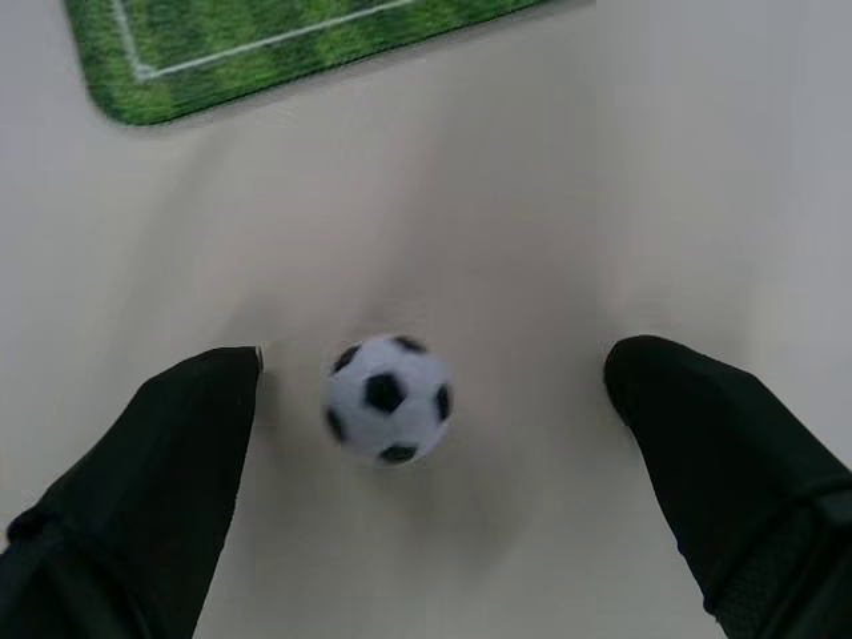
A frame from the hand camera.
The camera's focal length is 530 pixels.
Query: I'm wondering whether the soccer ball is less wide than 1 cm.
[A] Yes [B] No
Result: B
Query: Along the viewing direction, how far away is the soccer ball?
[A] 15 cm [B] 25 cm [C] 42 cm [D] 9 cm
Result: D
